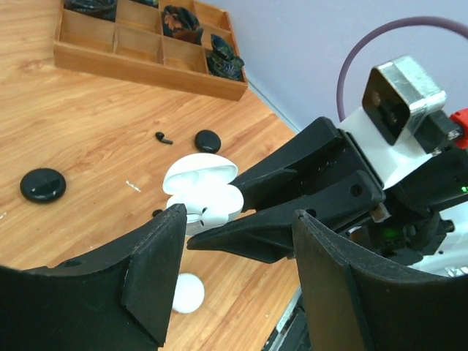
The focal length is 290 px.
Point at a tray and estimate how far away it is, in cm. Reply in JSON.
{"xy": [126, 49], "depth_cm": 55.3}
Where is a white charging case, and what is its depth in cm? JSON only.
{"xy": [197, 180], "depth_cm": 17.0}
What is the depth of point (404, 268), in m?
0.076
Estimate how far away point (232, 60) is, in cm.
58.0
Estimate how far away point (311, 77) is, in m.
0.673
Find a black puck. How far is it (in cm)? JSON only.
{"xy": [42, 186], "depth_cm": 35.3}
